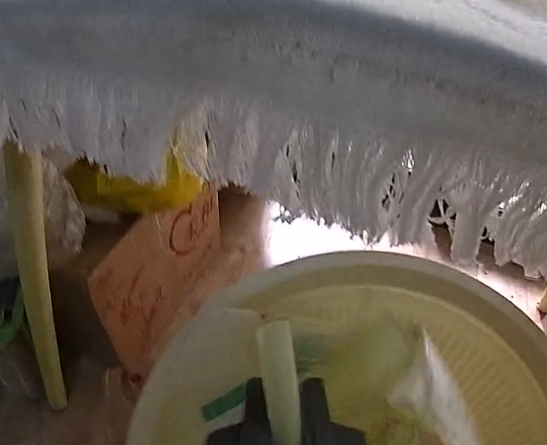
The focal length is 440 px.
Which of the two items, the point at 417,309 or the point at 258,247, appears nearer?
the point at 417,309

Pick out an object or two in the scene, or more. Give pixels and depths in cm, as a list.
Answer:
- pale yellow bin [536, 363]: 19.6 cm
- yellow wrapper [401, 399]: 10.9 cm

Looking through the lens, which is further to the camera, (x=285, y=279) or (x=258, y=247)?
(x=258, y=247)

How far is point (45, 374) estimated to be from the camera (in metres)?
0.643

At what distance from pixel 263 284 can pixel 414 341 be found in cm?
12.1

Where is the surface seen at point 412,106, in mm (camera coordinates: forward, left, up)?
(182, -60, 52)

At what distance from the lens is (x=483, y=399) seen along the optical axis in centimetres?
21.5

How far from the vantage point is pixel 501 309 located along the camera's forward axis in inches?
8.56

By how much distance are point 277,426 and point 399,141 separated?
5.69 inches

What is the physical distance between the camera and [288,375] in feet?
0.327

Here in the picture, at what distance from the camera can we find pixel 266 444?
84mm

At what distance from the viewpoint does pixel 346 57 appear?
0.585 feet

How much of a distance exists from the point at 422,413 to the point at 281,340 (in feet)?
0.146

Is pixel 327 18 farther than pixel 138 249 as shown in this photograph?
No

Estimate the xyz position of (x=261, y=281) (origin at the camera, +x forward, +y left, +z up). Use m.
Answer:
(0.235, 0.007, -0.032)

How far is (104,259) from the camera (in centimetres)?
61.6

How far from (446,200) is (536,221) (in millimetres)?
50

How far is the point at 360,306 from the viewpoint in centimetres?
24.4
